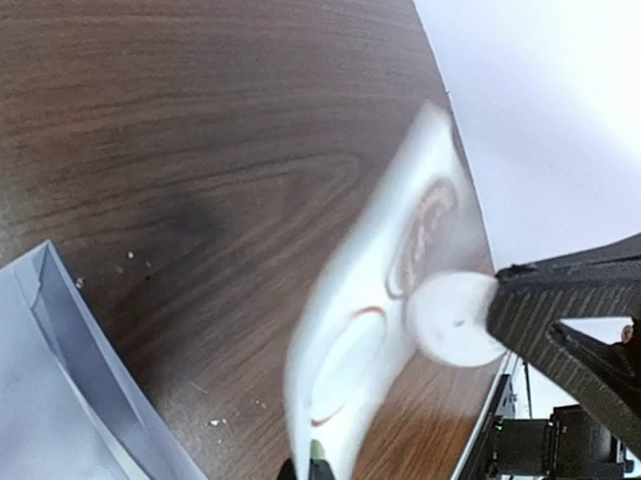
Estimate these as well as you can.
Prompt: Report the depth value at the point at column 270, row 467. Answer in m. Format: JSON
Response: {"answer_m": 0.173}

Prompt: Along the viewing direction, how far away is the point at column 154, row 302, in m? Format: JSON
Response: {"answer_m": 0.145}

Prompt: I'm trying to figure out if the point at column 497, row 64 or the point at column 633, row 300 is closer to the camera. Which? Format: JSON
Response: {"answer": "point at column 633, row 300"}

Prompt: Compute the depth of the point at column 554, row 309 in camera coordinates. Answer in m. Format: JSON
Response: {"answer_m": 0.089}

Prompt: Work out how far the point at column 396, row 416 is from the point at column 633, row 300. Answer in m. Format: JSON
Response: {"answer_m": 0.213}

